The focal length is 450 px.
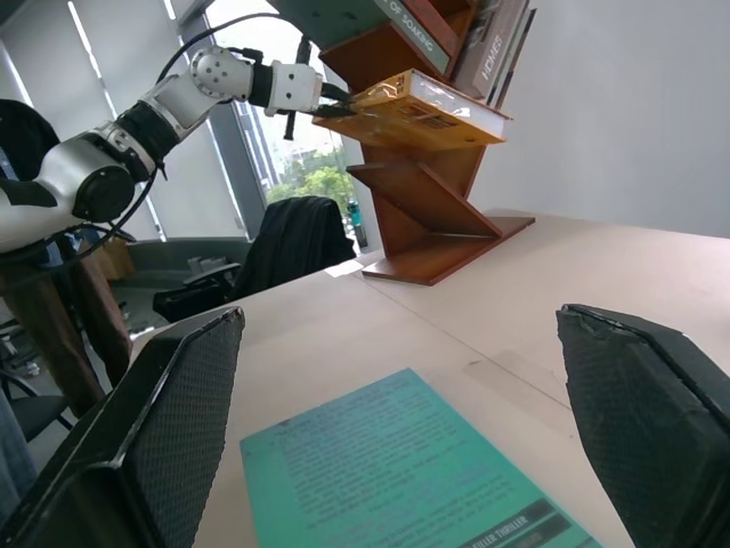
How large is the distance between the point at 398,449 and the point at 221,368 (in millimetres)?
253

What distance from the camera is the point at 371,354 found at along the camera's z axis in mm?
477

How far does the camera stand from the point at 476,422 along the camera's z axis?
0.346 m

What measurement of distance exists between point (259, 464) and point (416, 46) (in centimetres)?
49.2

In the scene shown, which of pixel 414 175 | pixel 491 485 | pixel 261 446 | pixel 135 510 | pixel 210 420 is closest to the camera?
pixel 135 510

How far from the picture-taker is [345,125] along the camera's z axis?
540 mm

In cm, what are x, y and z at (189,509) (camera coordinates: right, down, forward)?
(-2.7, 3.7, 7.0)

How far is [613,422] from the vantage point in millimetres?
77

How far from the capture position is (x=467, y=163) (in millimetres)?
641

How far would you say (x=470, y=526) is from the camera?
0.793 feet

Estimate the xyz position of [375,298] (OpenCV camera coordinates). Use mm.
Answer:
(23, 32, 622)

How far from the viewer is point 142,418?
0.060m

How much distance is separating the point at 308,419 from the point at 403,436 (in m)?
0.089

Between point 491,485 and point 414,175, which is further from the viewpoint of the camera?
point 414,175

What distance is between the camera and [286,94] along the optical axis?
1.637ft

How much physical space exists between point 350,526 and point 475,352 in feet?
0.700

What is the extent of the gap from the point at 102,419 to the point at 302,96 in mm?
493

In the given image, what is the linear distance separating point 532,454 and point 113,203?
0.420m

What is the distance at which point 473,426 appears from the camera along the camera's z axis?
0.345 meters

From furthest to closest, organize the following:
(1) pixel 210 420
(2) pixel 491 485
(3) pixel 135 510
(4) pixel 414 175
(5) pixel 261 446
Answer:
(4) pixel 414 175 → (5) pixel 261 446 → (2) pixel 491 485 → (1) pixel 210 420 → (3) pixel 135 510

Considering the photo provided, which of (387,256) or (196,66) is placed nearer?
(196,66)

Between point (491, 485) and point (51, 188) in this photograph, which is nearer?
point (491, 485)

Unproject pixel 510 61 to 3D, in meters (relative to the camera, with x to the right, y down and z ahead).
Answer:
(0.218, -0.308, 0.638)
